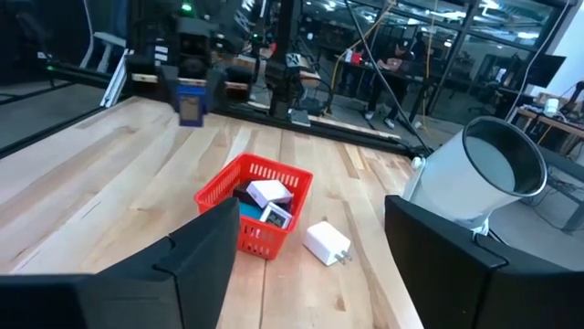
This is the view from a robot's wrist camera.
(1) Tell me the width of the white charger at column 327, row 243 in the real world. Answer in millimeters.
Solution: 42 millimeters.
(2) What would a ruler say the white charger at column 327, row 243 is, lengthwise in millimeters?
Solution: 61 millimeters.
